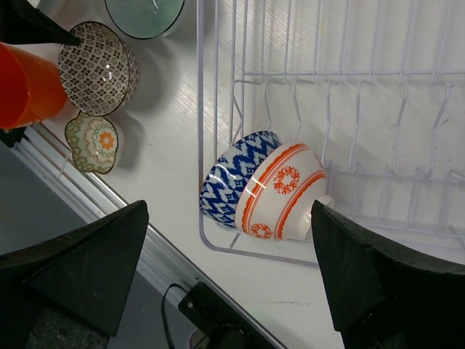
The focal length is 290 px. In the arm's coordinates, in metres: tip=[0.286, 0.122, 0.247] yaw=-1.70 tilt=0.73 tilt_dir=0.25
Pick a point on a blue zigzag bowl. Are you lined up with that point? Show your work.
Blue zigzag bowl: at (229, 178)
Spot straight below the gripper: (272, 169)
Gap right in the image ≈ -0.040 m
Gap up in the image ≈ -0.010 m
Image right, in the arm's axes = (cos(yaw), sin(yaw)) = (cos(-1.70), sin(-1.70)) = (-0.129, -0.992)
Image up, in the arm's axes = (-sin(yaw), cos(yaw)) = (0.992, -0.129)
Move = gap right · image right + gap up · image up = -0.040 · (-0.129, -0.992) + (-0.010) · (0.992, -0.129) = (-0.005, 0.041) m
Goal = tip + move = (0.286, 0.122) + (-0.005, 0.041) = (0.281, 0.163) m
Distance to move = √((-0.005)² + 0.041²) = 0.041 m
Lined up (within 0.02 m)? 0.041 ≥ 0.02, so no
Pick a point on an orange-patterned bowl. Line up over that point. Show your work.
Orange-patterned bowl: at (283, 192)
Spot straight below the gripper: (272, 169)
Gap right in the image ≈ 0.011 m
Gap up in the image ≈ -0.020 m
Image right, in the arm's axes = (cos(yaw), sin(yaw)) = (cos(-1.70), sin(-1.70)) = (-0.129, -0.992)
Image up, in the arm's axes = (-sin(yaw), cos(yaw)) = (0.992, -0.129)
Move = gap right · image right + gap up · image up = 0.011 · (-0.129, -0.992) + (-0.020) · (0.992, -0.129) = (-0.021, -0.008) m
Goal = tip + move = (0.286, 0.122) + (-0.021, -0.008) = (0.265, 0.114) m
Distance to move = √((-0.021)² + (-0.008)²) = 0.022 m
Already lined up (within 0.02 m)? 0.022 ≥ 0.02, so no
